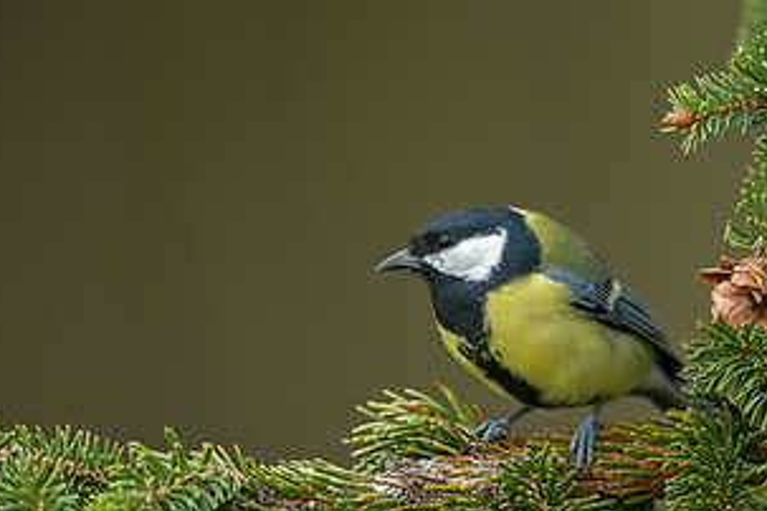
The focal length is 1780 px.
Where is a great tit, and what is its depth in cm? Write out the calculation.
Pixel: (540, 317)
Edge pixels: (421, 228), (664, 411)
Size in pixels = √((664 − 421)² + (411 − 228)²) = 304 px
True size ≈ 8.5 cm
Distance = focal length × true size ÷ size in pixels = 1780 × 8.5 ÷ 304 = 49.8 cm
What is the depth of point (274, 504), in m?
0.387
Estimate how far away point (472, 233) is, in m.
0.498
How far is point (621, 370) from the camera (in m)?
0.509
